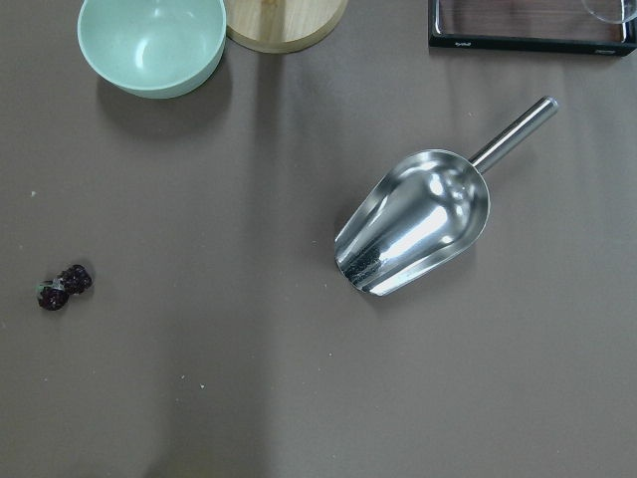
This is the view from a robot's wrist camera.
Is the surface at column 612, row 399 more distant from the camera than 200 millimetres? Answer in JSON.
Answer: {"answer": true}
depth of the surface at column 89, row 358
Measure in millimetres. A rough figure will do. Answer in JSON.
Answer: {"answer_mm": 417}
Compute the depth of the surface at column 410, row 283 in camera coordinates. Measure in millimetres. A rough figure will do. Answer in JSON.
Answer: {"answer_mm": 433}
